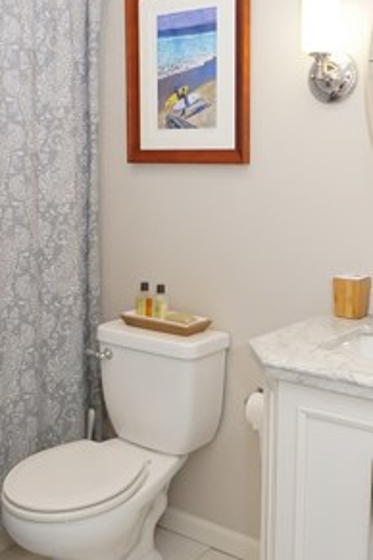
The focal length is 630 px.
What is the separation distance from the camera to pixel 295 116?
6.07 feet

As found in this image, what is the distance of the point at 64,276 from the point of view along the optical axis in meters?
2.25

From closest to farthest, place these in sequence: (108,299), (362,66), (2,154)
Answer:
(362,66) → (2,154) → (108,299)

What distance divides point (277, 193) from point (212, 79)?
0.44 m

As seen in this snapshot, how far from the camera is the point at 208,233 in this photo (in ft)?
6.93

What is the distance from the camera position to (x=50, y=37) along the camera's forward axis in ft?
7.02

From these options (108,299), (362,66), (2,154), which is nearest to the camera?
(362,66)

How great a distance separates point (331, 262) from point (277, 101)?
514mm

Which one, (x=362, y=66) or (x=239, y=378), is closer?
(x=362, y=66)

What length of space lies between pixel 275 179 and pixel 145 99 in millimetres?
601

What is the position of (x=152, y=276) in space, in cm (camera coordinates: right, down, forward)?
(-12, -2, 230)

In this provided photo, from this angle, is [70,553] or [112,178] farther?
[112,178]

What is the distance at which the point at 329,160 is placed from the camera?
1.81 m

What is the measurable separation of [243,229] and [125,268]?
0.56 meters

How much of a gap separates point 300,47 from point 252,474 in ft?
4.50

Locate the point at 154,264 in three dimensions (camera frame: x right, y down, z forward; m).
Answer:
(-0.11, -0.06, 2.28)

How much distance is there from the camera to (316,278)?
1883 millimetres

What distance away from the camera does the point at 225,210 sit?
2.06m

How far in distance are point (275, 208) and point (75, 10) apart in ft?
3.35

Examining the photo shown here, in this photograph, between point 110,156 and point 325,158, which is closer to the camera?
point 325,158

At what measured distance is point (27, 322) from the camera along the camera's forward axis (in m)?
2.15

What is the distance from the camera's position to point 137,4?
2168 millimetres

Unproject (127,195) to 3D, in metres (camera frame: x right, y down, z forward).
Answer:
(-0.21, -0.31, 2.33)
